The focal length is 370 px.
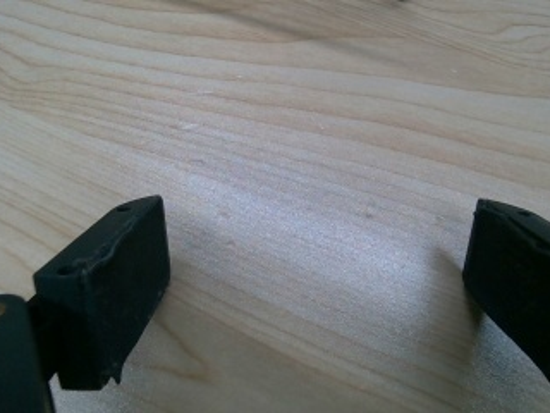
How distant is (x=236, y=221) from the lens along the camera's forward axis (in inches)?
4.29

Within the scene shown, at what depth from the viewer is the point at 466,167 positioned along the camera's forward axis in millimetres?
115

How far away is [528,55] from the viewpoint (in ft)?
0.45

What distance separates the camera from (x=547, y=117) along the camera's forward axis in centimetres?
12.4

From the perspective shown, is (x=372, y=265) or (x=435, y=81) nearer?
(x=372, y=265)

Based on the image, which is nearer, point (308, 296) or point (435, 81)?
point (308, 296)

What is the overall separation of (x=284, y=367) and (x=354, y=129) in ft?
0.25

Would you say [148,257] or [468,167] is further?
[468,167]

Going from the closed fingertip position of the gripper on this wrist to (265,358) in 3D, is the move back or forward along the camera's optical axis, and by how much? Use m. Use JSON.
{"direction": "back", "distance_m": 0.020}

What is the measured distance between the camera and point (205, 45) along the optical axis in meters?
0.14

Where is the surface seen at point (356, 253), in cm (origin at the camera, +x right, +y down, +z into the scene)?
(2.3, 1.3, 10.4)

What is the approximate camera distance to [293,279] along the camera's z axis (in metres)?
0.10

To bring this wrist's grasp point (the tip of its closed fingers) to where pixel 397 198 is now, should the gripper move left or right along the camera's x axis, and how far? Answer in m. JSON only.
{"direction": "right", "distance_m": 0.025}

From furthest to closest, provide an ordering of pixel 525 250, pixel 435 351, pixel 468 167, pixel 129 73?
pixel 129 73 > pixel 468 167 > pixel 435 351 > pixel 525 250

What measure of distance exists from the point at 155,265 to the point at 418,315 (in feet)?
0.22

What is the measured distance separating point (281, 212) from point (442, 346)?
0.06 metres

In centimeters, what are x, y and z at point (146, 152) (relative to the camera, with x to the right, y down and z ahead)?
(-4.1, -1.7, 12.1)

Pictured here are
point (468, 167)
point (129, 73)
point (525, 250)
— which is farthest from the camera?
point (129, 73)

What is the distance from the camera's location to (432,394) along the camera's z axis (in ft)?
0.28

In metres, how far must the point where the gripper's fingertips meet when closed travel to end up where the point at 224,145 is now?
0.04

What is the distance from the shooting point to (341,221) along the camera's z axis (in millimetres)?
108

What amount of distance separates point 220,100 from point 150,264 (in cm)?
7.0

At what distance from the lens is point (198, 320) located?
0.10 meters

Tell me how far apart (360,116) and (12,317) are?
0.353 ft

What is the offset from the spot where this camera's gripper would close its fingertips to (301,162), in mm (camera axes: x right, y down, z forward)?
(-4, -20, 5)

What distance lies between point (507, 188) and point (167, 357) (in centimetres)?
10.8

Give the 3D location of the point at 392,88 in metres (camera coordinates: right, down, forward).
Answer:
(0.042, -0.042, 0.131)
